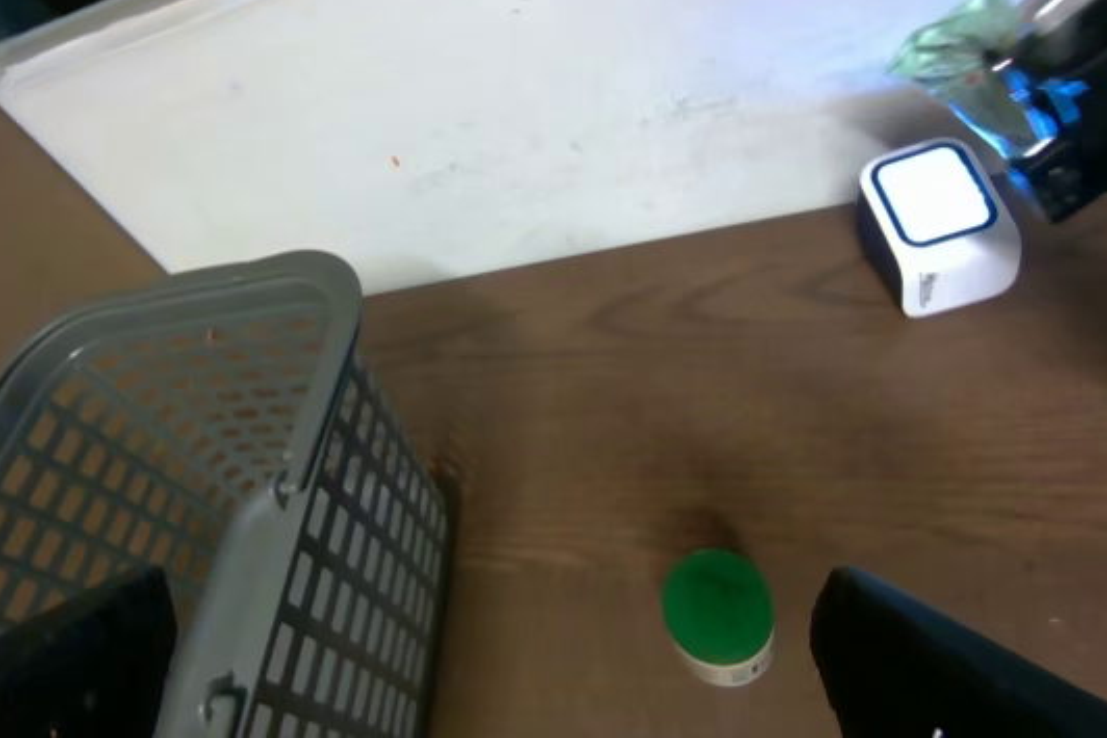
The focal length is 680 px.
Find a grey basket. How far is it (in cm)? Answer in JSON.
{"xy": [179, 443], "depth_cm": 57.9}
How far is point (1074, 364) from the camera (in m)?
0.499
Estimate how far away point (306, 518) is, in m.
0.318
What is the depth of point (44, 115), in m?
0.668
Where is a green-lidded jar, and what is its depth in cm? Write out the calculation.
Pixel: (716, 593)
Opposite edges: (664, 617), (773, 617)
Size in the image = 773 - 664 = 109 px
Real size ≈ 6.4 cm
Distance = focal length × real size / size in the image = 680 × 6.4 / 109 = 39.9 cm
